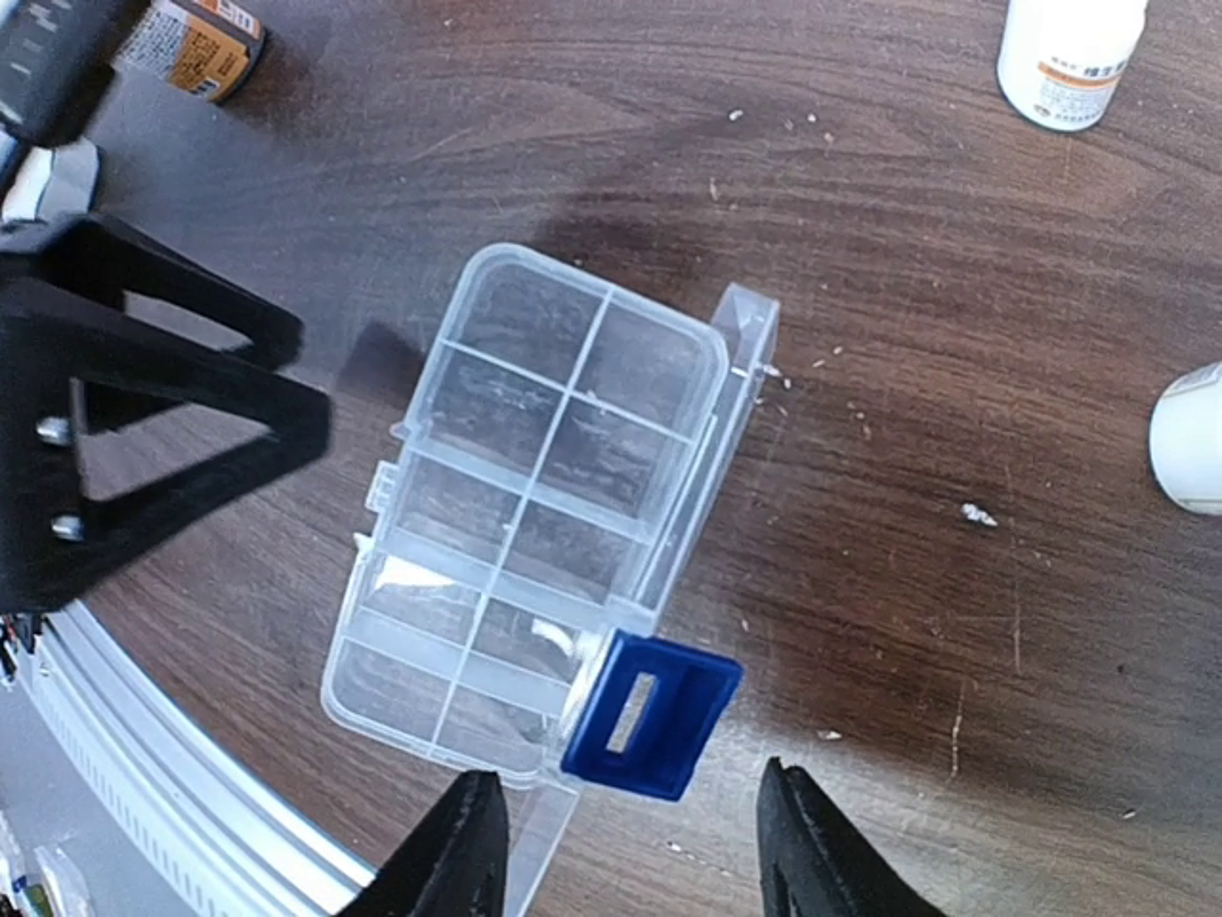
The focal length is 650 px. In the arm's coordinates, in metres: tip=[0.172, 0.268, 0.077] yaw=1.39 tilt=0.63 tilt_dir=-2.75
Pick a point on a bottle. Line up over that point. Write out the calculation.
Bottle: at (1066, 48)
Where the gripper would land: (730, 695)
Gap right in the picture ≈ 0.096 m
Gap up in the picture ≈ 0.143 m
Picture right, in the arm's axes = (cos(yaw), sin(yaw)) = (cos(1.39), sin(1.39)) = (0.180, 0.984)
Picture up, in the arm's axes = (-sin(yaw), cos(yaw)) = (-0.984, 0.180)
Move = gap right × picture right + gap up × picture up = 0.096 × (0.180, 0.984) + 0.143 × (-0.984, 0.180) = (-0.123, 0.120) m
Goal = tip + move = (0.172, 0.268) + (-0.123, 0.120) = (0.049, 0.388) m
Length of the move = √((-0.123)² + 0.120²) = 0.172 m
Lined up to begin with (within 0.02 m)? 0.172 ≥ 0.02, so no
